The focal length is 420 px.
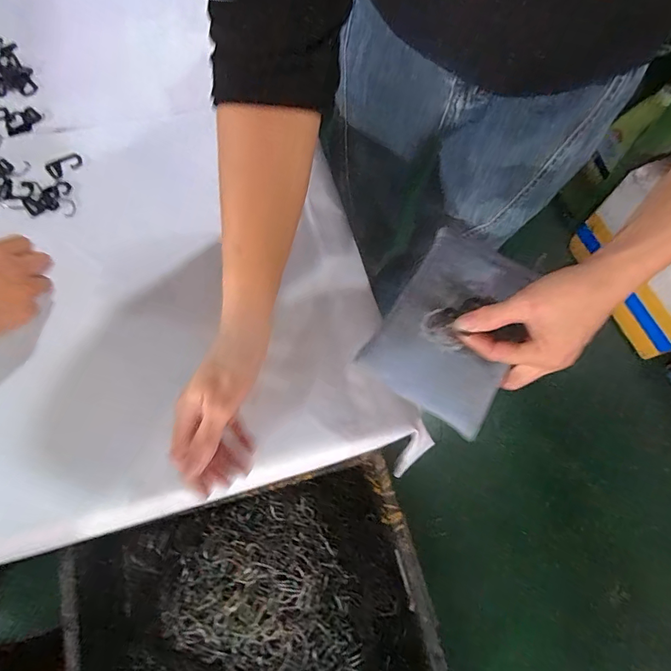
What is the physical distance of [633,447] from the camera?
43.31 inches

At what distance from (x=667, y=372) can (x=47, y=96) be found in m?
1.386

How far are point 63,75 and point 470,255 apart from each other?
0.616 m

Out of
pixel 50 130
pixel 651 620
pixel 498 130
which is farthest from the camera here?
pixel 651 620

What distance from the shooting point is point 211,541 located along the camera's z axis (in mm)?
455

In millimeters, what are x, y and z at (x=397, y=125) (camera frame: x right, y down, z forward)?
(77, -264, 530)

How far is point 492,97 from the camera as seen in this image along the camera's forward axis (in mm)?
407

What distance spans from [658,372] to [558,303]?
1.029m

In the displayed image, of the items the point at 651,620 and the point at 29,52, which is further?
the point at 651,620

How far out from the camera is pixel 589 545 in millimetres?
1073

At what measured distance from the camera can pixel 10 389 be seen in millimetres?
411

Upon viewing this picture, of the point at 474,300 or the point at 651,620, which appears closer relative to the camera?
the point at 474,300

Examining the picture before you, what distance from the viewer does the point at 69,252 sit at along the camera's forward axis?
47.3 cm

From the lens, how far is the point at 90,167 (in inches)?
20.44

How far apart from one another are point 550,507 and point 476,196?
0.976 m

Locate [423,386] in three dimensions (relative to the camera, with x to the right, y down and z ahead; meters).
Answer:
(0.071, 0.041, 0.353)

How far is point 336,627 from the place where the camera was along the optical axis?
459 mm

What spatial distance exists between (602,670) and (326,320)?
3.586 feet

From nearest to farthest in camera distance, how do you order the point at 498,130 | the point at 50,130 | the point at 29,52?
the point at 498,130 < the point at 50,130 < the point at 29,52

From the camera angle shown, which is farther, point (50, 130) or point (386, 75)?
point (50, 130)

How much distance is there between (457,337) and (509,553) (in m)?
1.029

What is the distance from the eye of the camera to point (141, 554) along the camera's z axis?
1.653 ft

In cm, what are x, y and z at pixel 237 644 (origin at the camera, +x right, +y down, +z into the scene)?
(-9.6, 30.1, 41.8)
